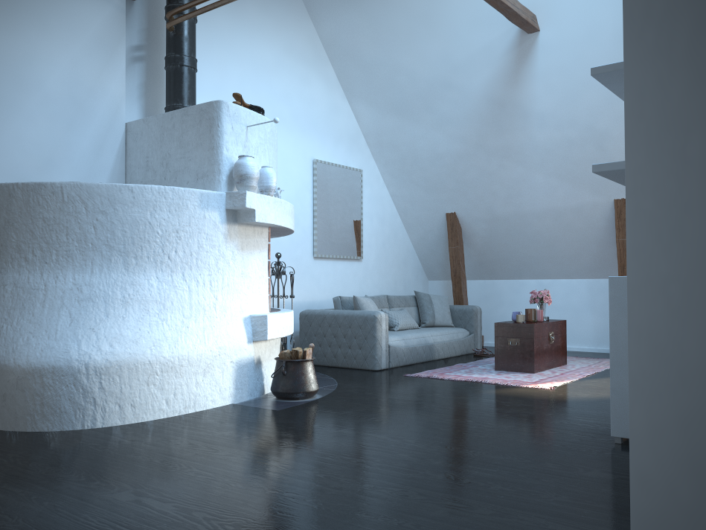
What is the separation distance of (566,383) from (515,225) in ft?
10.5

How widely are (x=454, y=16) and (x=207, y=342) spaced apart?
4585 mm

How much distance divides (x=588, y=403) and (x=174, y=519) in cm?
338

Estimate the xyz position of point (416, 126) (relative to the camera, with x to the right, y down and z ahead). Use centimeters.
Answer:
(80, -175, 834)

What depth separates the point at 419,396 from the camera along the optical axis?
5.21 metres

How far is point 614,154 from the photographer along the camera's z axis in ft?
24.0

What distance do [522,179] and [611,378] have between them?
4803mm

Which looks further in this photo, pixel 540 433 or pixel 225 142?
pixel 225 142

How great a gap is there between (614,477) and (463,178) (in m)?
5.91

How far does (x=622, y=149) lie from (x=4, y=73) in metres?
6.01

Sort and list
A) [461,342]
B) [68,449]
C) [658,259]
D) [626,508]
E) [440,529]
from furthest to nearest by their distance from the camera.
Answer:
1. [461,342]
2. [68,449]
3. [626,508]
4. [440,529]
5. [658,259]

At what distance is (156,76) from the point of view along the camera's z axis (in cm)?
623

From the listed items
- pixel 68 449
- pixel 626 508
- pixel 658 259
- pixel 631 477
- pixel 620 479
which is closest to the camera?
pixel 658 259

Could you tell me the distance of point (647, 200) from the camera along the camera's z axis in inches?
64.4

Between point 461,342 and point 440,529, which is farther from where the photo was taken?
point 461,342

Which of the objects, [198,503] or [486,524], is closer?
[486,524]

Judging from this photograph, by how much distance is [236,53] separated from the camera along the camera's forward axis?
706cm

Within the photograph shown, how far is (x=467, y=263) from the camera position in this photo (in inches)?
373

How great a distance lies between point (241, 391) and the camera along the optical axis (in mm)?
5028

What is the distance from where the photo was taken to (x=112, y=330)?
4.27 meters

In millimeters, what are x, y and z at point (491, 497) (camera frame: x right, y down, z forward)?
(571, 959, 2714)

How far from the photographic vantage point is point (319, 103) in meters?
8.13

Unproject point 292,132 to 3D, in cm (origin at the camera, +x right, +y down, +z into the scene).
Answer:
(-70, -155, 773)
